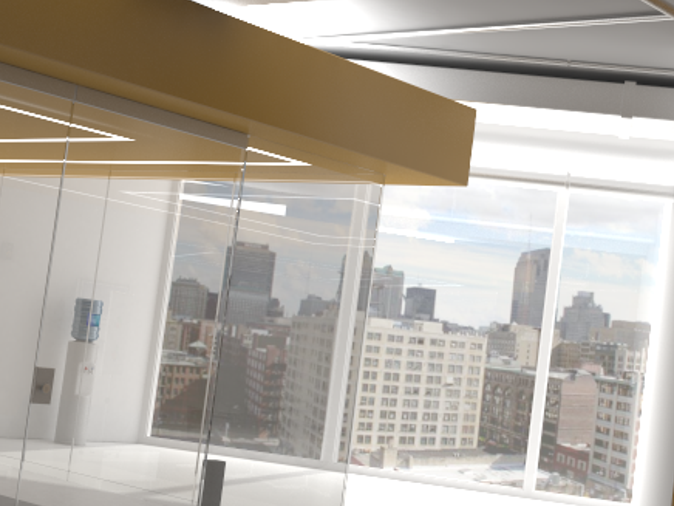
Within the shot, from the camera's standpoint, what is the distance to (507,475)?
749 inches

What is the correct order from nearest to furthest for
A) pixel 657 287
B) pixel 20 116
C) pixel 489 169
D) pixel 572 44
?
1. pixel 20 116
2. pixel 572 44
3. pixel 489 169
4. pixel 657 287

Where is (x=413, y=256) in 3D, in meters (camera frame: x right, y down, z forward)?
(1.09, 0.04, 19.55)

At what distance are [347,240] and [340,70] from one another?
5.32 ft

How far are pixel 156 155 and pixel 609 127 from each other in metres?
4.86

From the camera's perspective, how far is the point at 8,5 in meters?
8.49

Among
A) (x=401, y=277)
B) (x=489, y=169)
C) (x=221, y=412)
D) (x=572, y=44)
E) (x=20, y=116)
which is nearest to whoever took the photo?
(x=20, y=116)

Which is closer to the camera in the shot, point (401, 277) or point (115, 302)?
point (115, 302)

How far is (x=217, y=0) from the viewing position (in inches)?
386

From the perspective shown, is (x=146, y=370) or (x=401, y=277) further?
(x=401, y=277)

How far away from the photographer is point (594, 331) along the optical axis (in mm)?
18993

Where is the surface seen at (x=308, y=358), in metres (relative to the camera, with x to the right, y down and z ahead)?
(-0.24, 0.88, 11.47)

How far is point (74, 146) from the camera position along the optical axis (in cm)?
956

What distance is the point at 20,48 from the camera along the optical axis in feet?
28.1

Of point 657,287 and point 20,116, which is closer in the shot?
point 20,116

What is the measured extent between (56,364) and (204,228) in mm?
1667

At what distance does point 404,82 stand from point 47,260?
3.58 metres

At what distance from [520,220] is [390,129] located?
8.27 metres

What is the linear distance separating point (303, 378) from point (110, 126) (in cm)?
288

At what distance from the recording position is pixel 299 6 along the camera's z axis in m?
11.5

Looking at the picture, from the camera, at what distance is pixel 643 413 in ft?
59.5

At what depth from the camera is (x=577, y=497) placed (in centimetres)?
1881

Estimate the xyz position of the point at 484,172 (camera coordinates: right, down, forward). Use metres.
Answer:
(1.81, -0.99, 16.80)
